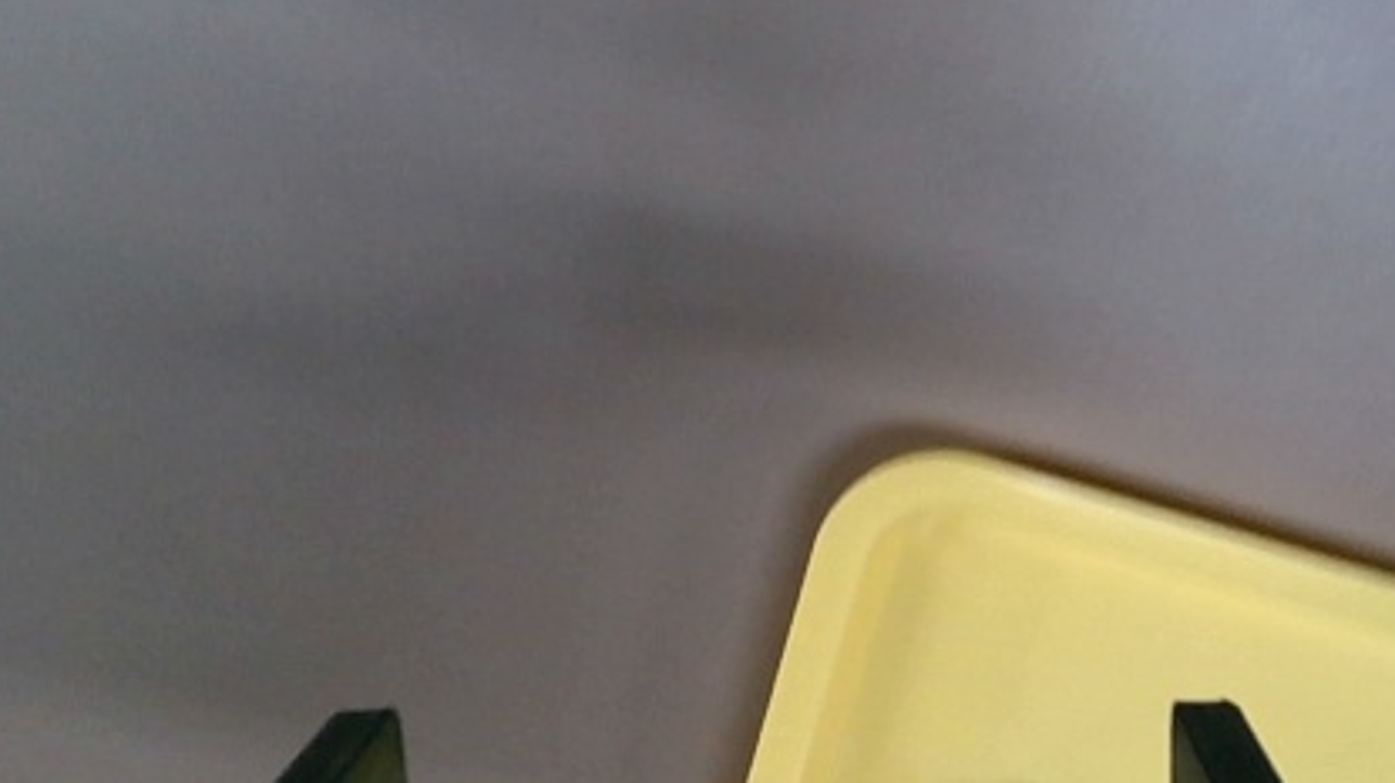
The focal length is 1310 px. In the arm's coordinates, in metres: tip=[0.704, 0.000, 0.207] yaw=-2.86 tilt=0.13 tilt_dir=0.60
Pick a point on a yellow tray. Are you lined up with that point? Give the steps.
Yellow tray: pixel (1006, 626)
Spot straight below the gripper: (919, 353)
Error right in the picture ≈ 0.024 m
Error up in the picture ≈ -0.082 m
Picture right, in the arm's axes = (cos(yaw), sin(yaw)) = (cos(-2.86), sin(-2.86)) = (-0.961, -0.278)
Picture up, in the arm's axes = (-sin(yaw), cos(yaw)) = (0.278, -0.961)
Move = error right × picture right + error up × picture up = 0.024 × (-0.961, -0.278) + (-0.082) × (0.278, -0.961) = (-0.046, 0.072) m
Goal = tip + move = (0.704, 0.000) + (-0.046, 0.072) = (0.658, 0.072) m
Length of the move = √((-0.046)² + 0.072²) = 0.085 m
Lined up (within 0.02 m)? 0.085 ≥ 0.02, so no
